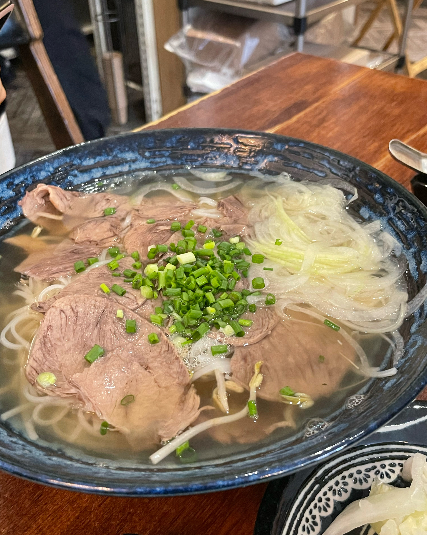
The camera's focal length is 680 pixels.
Quick question, how long is the sliced boiled beef at x=115, y=368? Tell me briefly.
close to 8.5 cm
